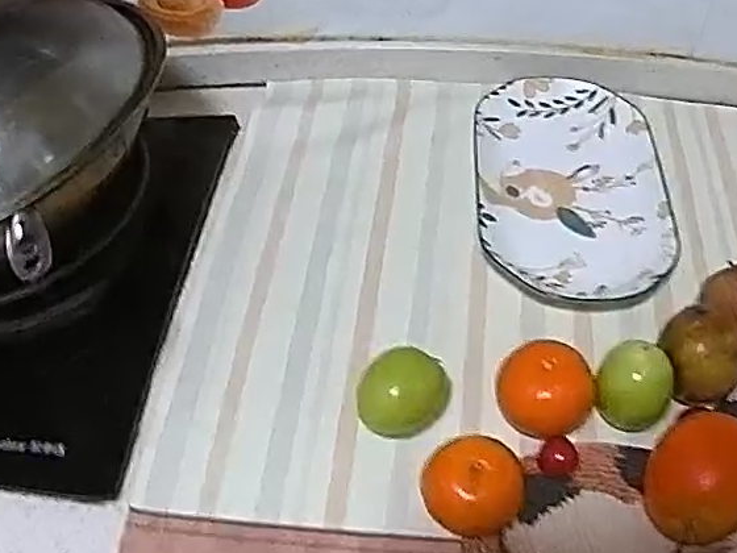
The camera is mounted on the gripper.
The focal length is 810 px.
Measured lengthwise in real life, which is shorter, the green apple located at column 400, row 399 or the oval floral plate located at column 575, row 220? the green apple
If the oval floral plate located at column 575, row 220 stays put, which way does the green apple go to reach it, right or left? right
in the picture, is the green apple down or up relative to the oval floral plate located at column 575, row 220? down
